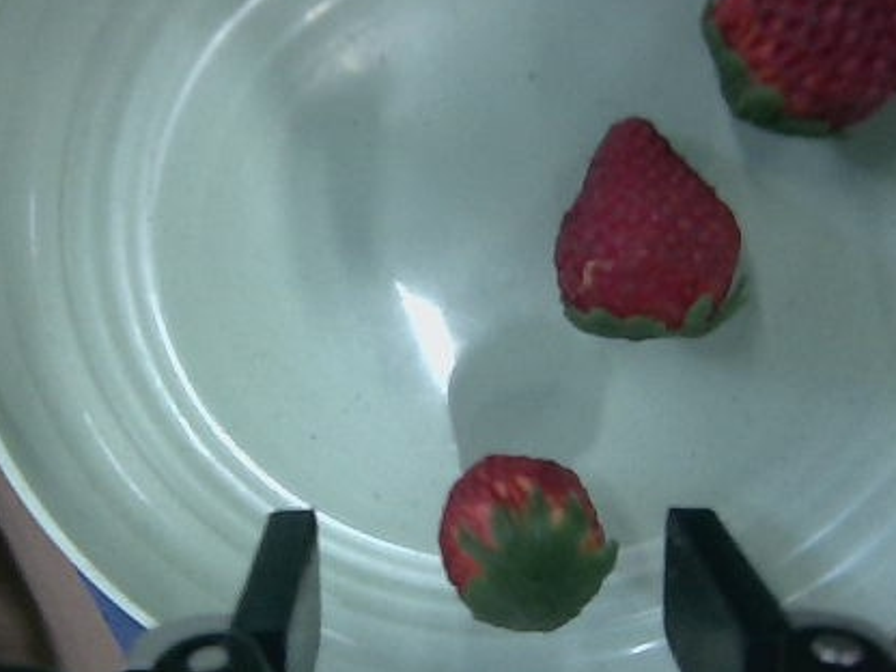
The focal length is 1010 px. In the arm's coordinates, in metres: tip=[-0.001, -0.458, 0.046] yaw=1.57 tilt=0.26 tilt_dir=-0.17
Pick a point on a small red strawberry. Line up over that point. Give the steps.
Small red strawberry: at (838, 7)
Going straight down, the gripper lands at: (494, 481)
Offset right in the image ≈ 0.046 m
Offset up in the image ≈ 0.080 m
Image right, in the arm's axes = (cos(yaw), sin(yaw)) = (cos(1.57), sin(1.57)) = (0.001, 1.000)
Image up, in the arm's axes = (-sin(yaw), cos(yaw)) = (-1.000, 0.001)
Move = offset right × image right + offset up × image up = 0.046 × (0.001, 1.000) + 0.080 × (-1.000, 0.001) = (-0.080, 0.046) m
New position = tip + move = (-0.001, -0.458) + (-0.080, 0.046) = (-0.081, -0.412) m
Distance to move = √((-0.080)² + 0.046²) = 0.092 m
Already lined up (within 0.02 m)? 0.092 ≥ 0.02, so no
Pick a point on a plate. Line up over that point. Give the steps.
Plate: at (298, 65)
Going straight down, the gripper lands at: (494, 481)
Offset right in the image ≈ -0.033 m
Offset up in the image ≈ 0.068 m
Image right, in the arm's axes = (cos(yaw), sin(yaw)) = (cos(1.57), sin(1.57)) = (0.001, 1.000)
Image up, in the arm's axes = (-sin(yaw), cos(yaw)) = (-1.000, 0.001)
Move = offset right × image right + offset up × image up = -0.033 × (0.001, 1.000) + 0.068 × (-1.000, 0.001) = (-0.068, -0.033) m
New position = tip + move = (-0.001, -0.458) + (-0.068, -0.033) = (-0.069, -0.491) m
Distance to move = √((-0.068)² + (-0.033)²) = 0.076 m
Already lined up (within 0.02 m)? 0.076 ≥ 0.02, so no
